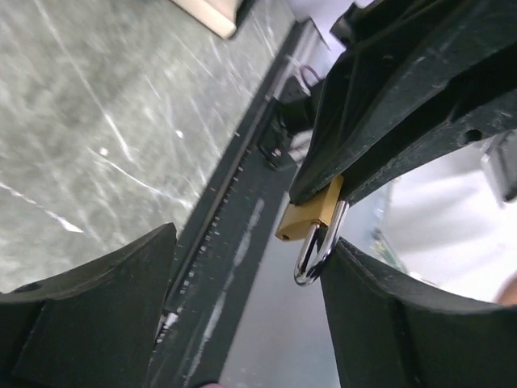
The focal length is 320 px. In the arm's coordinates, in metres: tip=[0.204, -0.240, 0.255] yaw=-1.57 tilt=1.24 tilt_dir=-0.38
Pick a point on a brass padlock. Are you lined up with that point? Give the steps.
Brass padlock: at (300, 217)
Spot straight below the gripper: (72, 242)
Gap right in the picture ≈ 0.020 m
Gap up in the picture ≈ 0.008 m
Picture right, in the arm's axes = (cos(yaw), sin(yaw)) = (cos(-1.57), sin(-1.57)) = (0.001, -1.000)
Picture up, in the arm's axes = (-sin(yaw), cos(yaw)) = (1.000, 0.001)
Move = gap right * picture right + gap up * picture up = 0.020 * (0.001, -1.000) + 0.008 * (1.000, 0.001) = (0.008, -0.020) m
New position = tip + move = (0.204, -0.240) + (0.008, -0.020) = (0.212, -0.260) m
Length of the move = sqrt(0.008^2 + (-0.020)^2) = 0.022 m
Lined up (within 0.02 m)? 0.022 >= 0.02, so no
